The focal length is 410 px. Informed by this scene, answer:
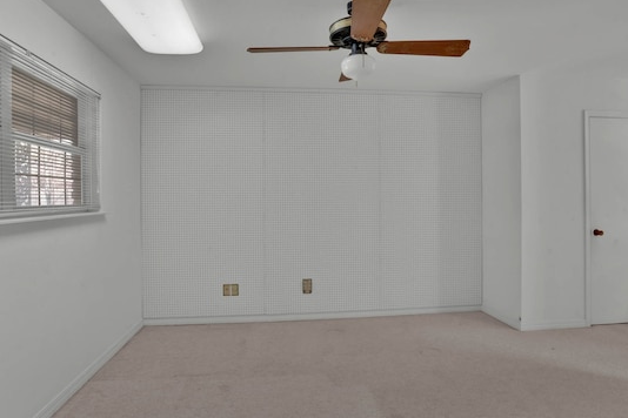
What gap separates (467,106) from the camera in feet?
13.8

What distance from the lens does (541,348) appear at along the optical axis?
3.25 meters

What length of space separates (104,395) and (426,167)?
3.34 m

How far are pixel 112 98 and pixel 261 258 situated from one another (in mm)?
1923

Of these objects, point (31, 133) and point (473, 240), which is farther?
point (473, 240)

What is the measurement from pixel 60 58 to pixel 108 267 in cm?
153

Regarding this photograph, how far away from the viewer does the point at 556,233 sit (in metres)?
3.68

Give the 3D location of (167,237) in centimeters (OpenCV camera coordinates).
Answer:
(-140, 27, 393)

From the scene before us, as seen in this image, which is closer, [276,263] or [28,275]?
[28,275]

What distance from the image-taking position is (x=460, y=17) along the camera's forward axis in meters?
2.42

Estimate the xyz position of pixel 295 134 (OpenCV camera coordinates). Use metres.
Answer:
(-0.18, -0.74, 4.02)

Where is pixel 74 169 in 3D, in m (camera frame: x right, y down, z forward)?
(-1.57, -0.26, 2.70)

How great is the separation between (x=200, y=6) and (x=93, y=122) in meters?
1.24

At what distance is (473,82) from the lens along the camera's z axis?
12.5ft

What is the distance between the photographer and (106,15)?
2.40 meters

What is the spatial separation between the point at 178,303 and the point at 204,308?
0.81ft

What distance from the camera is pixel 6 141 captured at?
6.49 feet

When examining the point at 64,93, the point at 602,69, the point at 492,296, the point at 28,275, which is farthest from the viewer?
the point at 492,296

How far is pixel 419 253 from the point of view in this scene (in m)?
4.21

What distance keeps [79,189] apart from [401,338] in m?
2.74

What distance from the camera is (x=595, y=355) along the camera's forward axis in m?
3.11

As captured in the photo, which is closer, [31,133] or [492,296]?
[31,133]

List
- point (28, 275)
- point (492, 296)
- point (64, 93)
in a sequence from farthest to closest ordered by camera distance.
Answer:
point (492, 296)
point (64, 93)
point (28, 275)
